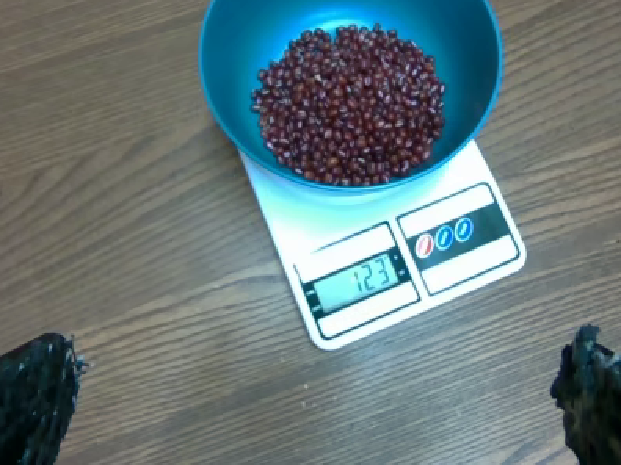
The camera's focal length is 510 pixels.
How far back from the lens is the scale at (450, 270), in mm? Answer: 332 mm
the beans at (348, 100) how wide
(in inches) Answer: 4.9 in
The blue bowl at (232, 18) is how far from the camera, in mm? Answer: 303 mm
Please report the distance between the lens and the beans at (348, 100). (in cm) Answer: 32.5 cm
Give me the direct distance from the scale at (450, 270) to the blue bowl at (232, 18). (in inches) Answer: 8.2 in
